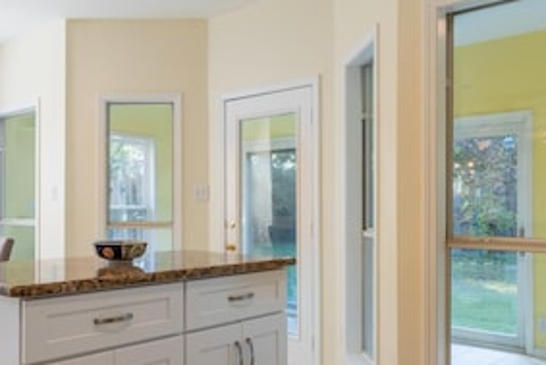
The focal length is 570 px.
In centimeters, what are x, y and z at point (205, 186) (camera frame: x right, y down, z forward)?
(-59, 3, 482)

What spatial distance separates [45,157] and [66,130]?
0.40 metres

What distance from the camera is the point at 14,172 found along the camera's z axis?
5.46m

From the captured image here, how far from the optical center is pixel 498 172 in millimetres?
2818

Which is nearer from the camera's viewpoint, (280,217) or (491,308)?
(491,308)

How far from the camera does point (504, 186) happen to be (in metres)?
2.80

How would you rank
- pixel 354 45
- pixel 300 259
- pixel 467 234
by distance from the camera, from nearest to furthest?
1. pixel 467 234
2. pixel 354 45
3. pixel 300 259

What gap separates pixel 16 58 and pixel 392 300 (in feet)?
13.9

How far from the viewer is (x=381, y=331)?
315 cm

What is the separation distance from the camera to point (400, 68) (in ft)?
9.54

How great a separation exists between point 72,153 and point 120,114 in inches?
21.2

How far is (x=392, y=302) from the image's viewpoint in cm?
299

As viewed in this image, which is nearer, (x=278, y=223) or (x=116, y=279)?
(x=116, y=279)

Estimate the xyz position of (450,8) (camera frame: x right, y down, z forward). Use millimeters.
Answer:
(790, -799, 2798)

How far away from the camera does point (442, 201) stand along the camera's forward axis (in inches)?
112

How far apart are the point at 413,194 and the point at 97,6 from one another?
302 cm

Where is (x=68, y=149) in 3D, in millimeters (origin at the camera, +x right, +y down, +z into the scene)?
(-1768, -283, 4699)

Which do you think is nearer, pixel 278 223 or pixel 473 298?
pixel 473 298

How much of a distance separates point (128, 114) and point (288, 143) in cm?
146

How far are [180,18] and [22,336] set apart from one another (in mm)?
3760

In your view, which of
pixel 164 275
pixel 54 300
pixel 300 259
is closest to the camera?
pixel 54 300

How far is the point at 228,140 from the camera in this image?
15.5 ft

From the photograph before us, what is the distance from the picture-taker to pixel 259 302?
97.2 inches
